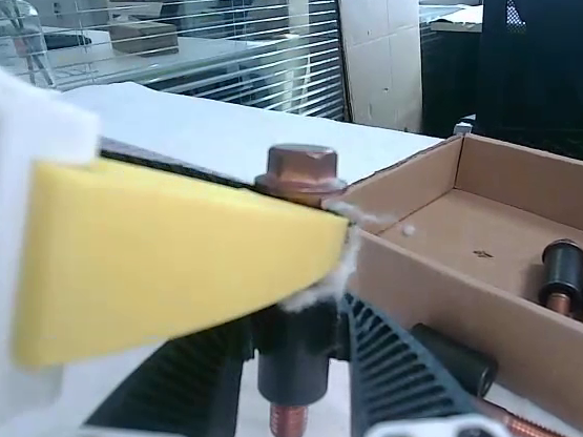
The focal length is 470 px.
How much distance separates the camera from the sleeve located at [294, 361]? about 12.1 centimetres
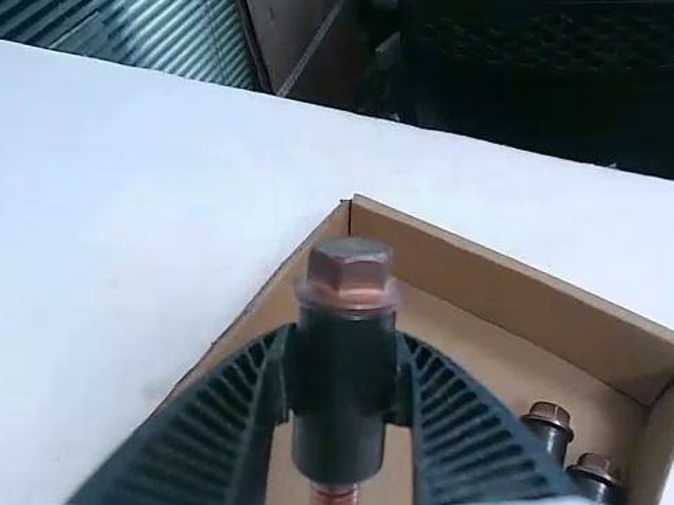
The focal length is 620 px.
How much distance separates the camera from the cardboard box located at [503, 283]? about 28.2 centimetres
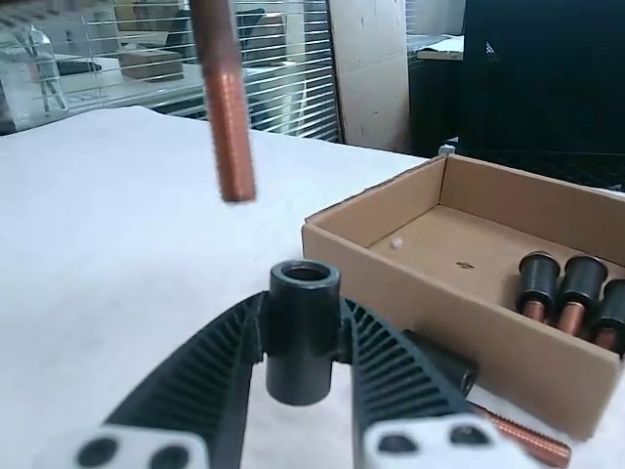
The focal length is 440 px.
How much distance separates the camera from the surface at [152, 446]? about 7.3 centimetres
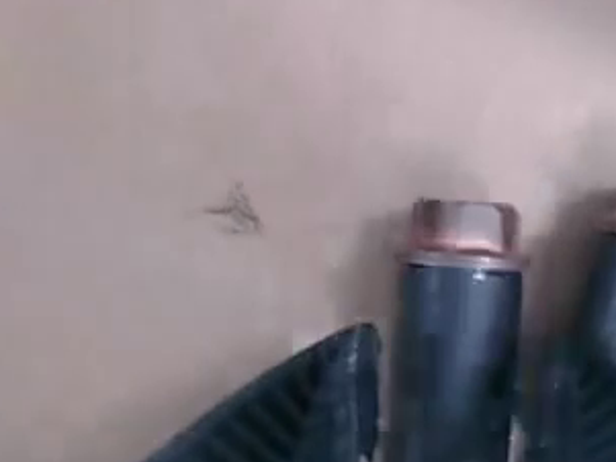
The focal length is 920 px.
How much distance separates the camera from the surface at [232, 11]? about 16.6 centimetres
